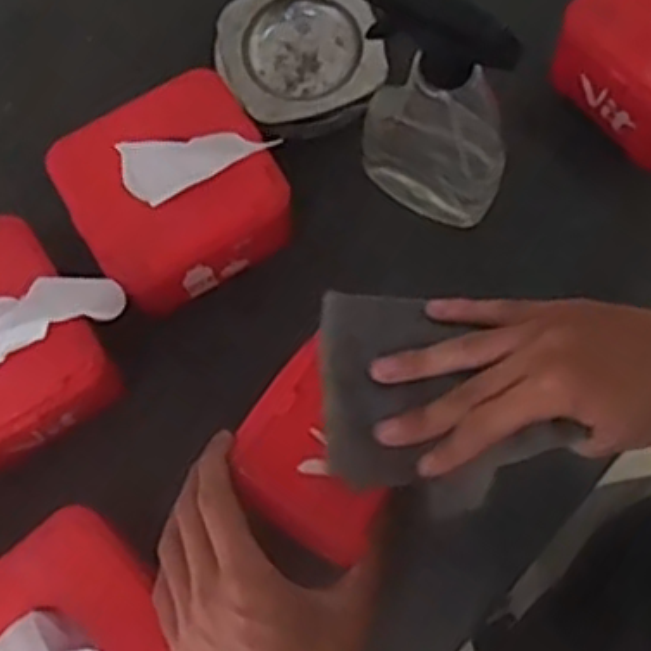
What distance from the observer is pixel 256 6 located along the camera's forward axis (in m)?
0.703

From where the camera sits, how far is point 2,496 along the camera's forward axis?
0.649m

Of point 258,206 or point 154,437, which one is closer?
point 258,206

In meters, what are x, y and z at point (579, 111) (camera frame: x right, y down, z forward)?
(0.183, -0.154, 0.698)

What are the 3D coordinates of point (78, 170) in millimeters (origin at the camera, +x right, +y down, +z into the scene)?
(-157, -99, 618)

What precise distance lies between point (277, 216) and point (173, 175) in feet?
0.286

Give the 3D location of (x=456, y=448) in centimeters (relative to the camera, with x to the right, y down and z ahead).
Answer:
(6.8, 6.3, 50.4)

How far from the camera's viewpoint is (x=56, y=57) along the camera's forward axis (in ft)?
2.383

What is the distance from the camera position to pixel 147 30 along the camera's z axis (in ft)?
2.634

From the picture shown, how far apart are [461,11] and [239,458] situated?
265 mm

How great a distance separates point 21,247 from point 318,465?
0.232 meters

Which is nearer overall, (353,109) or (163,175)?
(163,175)

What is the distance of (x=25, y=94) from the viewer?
72.1cm

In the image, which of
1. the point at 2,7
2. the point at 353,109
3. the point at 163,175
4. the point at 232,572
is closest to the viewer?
the point at 232,572

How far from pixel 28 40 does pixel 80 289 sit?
256mm

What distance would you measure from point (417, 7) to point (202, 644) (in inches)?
13.44

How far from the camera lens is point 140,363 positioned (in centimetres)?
68.8

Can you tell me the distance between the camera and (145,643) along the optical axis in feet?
1.805

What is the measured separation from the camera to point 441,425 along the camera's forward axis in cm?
50.8

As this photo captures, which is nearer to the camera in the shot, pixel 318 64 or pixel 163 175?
pixel 163 175

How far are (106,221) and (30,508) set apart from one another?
8.00 inches

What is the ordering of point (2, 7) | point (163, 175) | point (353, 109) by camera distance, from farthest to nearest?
point (2, 7) > point (353, 109) > point (163, 175)

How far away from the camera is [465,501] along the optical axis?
50.8 cm
